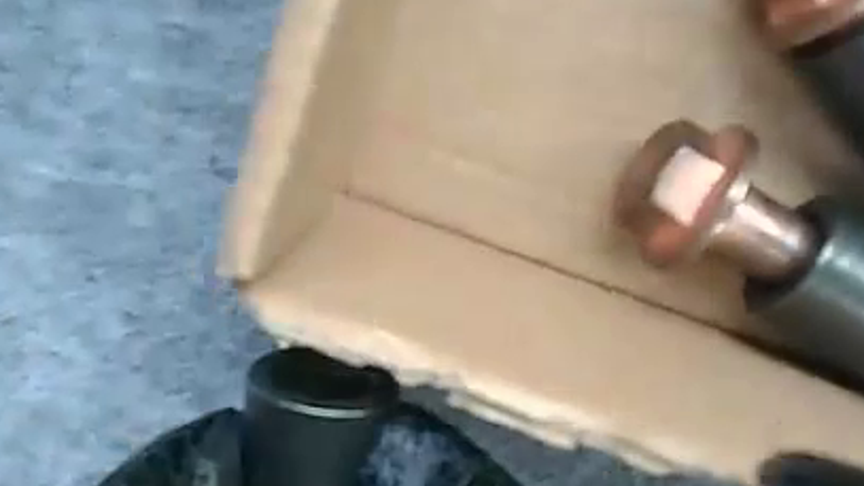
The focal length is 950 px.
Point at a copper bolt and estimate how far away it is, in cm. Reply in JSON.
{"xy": [686, 200], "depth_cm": 11.7}
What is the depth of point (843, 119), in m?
0.121
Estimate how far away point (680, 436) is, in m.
0.097
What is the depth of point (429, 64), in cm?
13.3
